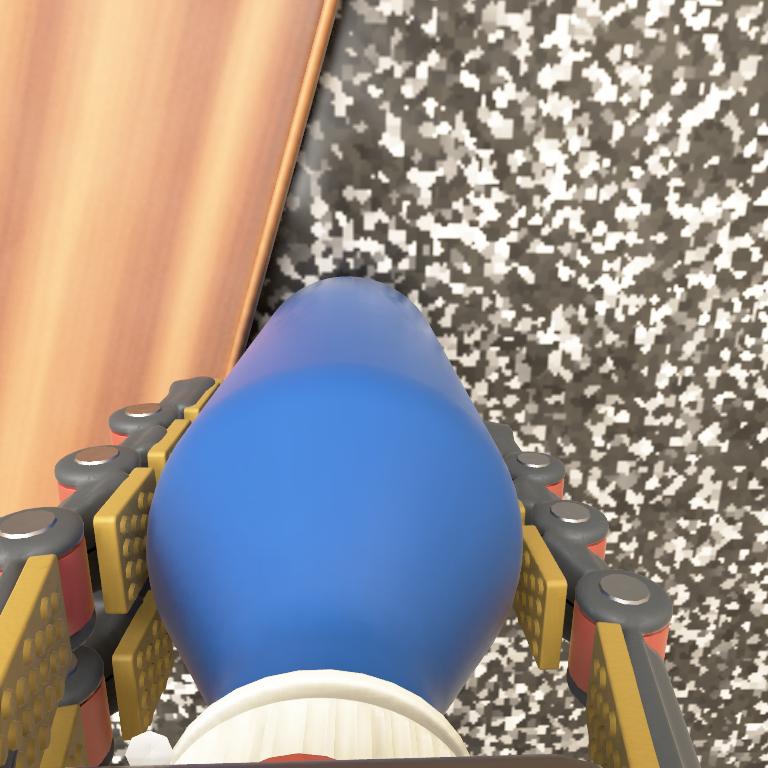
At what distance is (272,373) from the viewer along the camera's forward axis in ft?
0.358

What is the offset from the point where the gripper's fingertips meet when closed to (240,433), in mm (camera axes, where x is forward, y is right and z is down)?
(-68, -11, -17)

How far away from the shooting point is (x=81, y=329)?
235 mm

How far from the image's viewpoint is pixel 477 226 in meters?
0.233

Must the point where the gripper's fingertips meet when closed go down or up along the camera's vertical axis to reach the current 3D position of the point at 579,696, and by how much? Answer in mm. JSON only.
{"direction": "down", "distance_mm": 26}

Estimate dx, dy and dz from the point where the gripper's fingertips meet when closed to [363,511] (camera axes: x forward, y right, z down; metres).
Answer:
(-0.080, 0.007, -0.008)

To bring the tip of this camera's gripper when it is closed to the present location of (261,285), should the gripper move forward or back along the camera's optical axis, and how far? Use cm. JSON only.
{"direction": "forward", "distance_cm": 6.1}

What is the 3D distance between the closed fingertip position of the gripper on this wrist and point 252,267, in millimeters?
98

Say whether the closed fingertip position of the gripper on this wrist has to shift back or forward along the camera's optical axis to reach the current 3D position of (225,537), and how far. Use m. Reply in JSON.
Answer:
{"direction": "back", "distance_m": 0.079}

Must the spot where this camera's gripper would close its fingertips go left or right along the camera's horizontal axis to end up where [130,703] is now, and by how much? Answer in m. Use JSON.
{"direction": "left", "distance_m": 0.034}

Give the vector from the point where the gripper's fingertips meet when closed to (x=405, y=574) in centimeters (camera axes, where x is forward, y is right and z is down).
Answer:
(-8.4, 1.3, -0.1)

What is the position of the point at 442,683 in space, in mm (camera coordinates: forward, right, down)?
(81, 7, 37)

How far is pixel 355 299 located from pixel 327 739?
0.135 metres

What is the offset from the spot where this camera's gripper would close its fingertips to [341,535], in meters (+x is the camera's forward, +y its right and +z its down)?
(-0.083, 0.005, -0.006)

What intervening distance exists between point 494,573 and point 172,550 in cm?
4.8

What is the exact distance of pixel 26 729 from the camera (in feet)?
0.244

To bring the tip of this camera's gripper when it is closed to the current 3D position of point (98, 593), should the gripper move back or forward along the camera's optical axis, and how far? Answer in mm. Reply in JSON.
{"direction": "back", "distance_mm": 41}

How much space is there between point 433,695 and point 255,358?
0.247 feet

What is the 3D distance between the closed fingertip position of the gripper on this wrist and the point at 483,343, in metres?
0.099

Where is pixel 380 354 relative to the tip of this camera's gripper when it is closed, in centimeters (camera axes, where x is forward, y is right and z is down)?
(-4.8, 0.9, -3.0)
